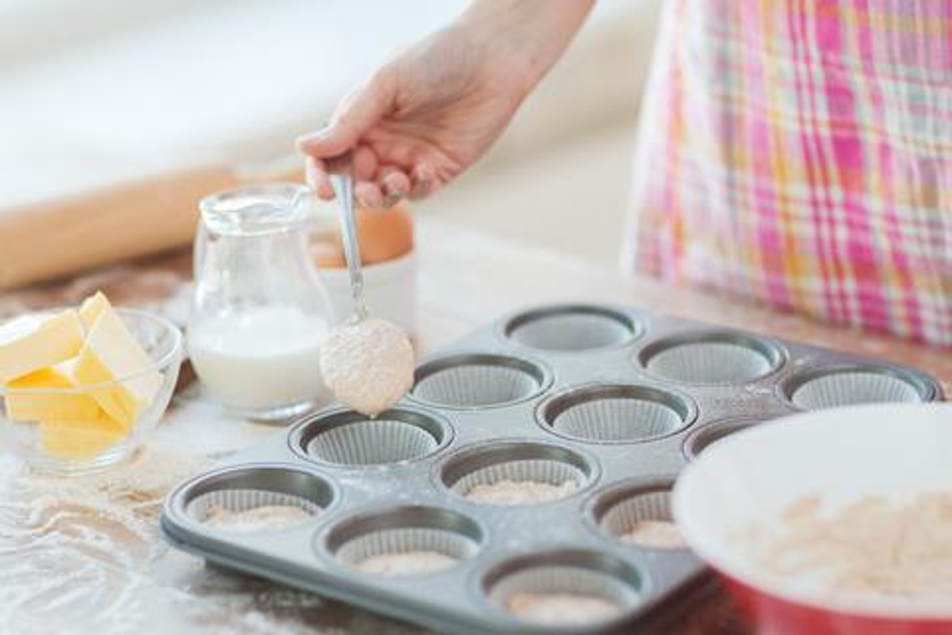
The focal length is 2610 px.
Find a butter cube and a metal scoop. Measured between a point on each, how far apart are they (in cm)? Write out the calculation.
Butter cube: pixel (116, 366), depth ≈ 119.3 cm
Metal scoop: pixel (350, 229), depth ≈ 120.2 cm
Gap across the image ≈ 12.4 cm
Depth gap = 120.2 − 119.3 = 0.9 cm
Straight-line distance = √(gap across the image² + depth gap²) = √(12.4² + 0.9²) = 12.4 cm
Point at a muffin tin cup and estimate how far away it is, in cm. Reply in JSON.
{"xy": [252, 497], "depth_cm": 113.7}
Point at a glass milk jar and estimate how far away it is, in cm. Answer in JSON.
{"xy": [258, 304], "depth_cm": 127.4}
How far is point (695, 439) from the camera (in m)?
1.141
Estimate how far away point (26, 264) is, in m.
1.424
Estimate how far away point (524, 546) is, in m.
1.054
